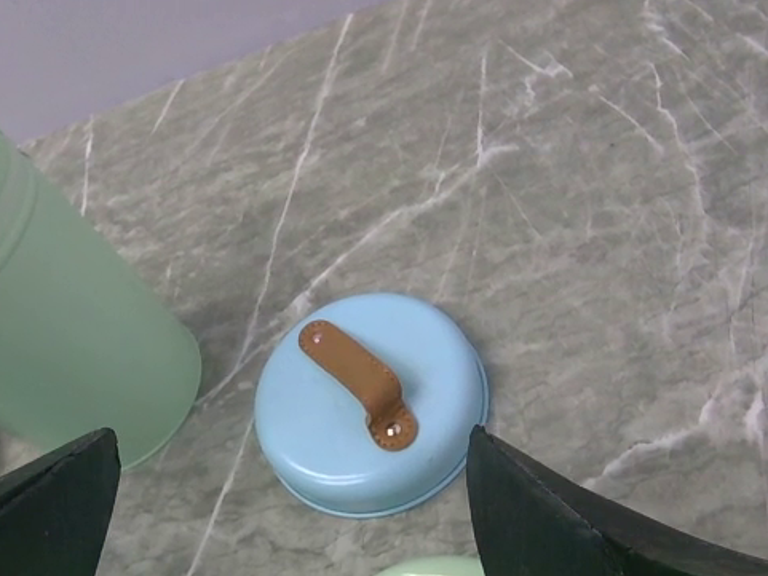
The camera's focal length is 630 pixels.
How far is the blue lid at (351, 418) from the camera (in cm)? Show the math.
Real size: about 10.3 cm
Edge pixels: (274, 470), (467, 342)
Apparent size = sqrt((467 - 274)^2 + (470 - 342)^2) = 232 px
Depth = focal length * real size / apparent size = 630 * 10.3 / 232 = 28.0 cm
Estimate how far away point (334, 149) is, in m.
0.408
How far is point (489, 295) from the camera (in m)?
0.309
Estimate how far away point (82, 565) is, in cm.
12.6
